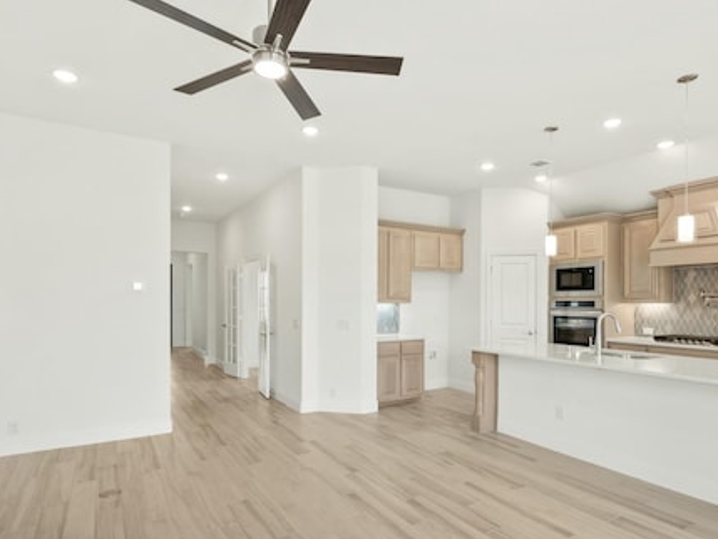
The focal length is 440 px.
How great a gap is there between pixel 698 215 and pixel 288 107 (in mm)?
4595

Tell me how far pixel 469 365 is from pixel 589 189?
3045 millimetres

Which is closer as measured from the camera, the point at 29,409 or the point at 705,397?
the point at 705,397

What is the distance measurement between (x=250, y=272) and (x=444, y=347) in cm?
346

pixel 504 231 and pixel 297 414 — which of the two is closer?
pixel 297 414

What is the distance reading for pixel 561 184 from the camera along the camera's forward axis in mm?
6198

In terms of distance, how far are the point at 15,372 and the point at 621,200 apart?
284 inches

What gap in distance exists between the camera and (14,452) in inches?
161

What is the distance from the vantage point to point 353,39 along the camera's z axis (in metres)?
2.93

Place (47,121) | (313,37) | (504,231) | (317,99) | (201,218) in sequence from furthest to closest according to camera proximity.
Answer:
(201,218) → (504,231) → (47,121) → (317,99) → (313,37)

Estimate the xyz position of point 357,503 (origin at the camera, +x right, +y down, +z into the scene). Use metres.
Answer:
(0.00, 1.69, 3.04)

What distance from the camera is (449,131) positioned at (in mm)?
4453

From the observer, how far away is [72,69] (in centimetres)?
343

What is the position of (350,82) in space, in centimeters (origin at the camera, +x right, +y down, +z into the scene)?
(-5, -139, 345)

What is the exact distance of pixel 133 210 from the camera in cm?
476

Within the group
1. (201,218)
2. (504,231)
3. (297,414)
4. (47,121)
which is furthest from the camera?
(201,218)

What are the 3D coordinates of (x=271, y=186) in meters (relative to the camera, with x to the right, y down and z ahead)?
(-1.26, -1.19, 6.69)

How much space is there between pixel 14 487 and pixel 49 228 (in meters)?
2.31

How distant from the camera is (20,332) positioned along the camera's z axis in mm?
4221

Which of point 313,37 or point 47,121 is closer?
point 313,37

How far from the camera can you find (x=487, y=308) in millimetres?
6555

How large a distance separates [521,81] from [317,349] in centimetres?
377

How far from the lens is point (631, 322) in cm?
594
